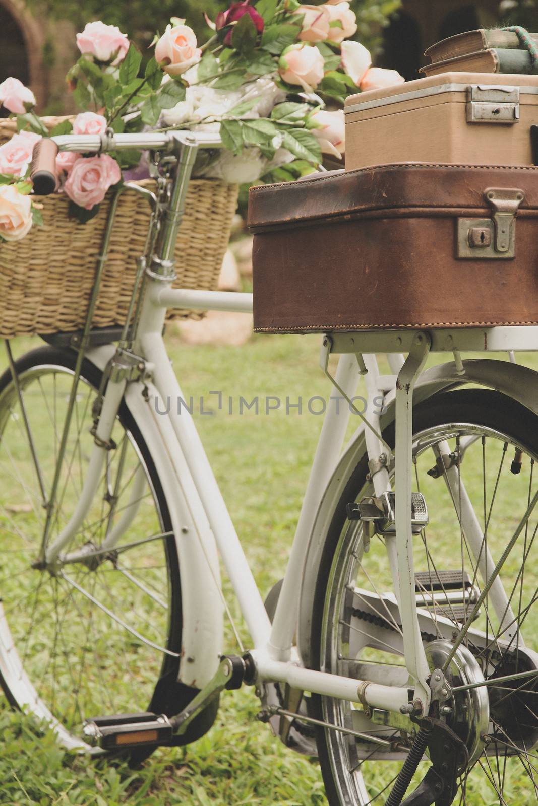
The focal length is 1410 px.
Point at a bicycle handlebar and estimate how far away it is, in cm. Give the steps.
Location: (104, 145)
Edge pixels: (32, 163), (217, 132)
Apparent size = √((217 − 32)² + (163 − 132)²) = 188 px
Physical size ≈ 23.1 cm
Distance from the camera = focal length × physical size / apparent size = 1410 × 23.1 / 188 = 173.3 cm
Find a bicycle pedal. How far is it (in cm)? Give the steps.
Location: (128, 730)
Edge pixels: (83, 731), (172, 729)
Apparent size = √((172 − 83)² + (731 − 729)²) = 89 px
Physical size ≈ 11.7 cm
Distance from the camera = focal length × physical size / apparent size = 1410 × 11.7 / 89 = 185.4 cm
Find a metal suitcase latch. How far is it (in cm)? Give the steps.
Location: (491, 228)
Edge pixels: (472, 258), (517, 189)
Apparent size = √((517 − 472)² + (258 − 189)²) = 82 px
Physical size ≈ 7.8 cm
Distance from the camera = focal length × physical size / apparent size = 1410 × 7.8 / 82 = 134.1 cm
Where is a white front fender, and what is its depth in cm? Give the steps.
Location: (185, 534)
Edge pixels: (113, 347), (212, 676)
Apparent size = √((212 − 113)² + (676 − 347)²) = 344 px
Physical size ≈ 45.6 cm
Distance from the camera = focal length × physical size / apparent size = 1410 × 45.6 / 344 = 186.9 cm
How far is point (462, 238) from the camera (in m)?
1.330
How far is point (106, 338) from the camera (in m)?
1.986
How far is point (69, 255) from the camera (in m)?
1.869
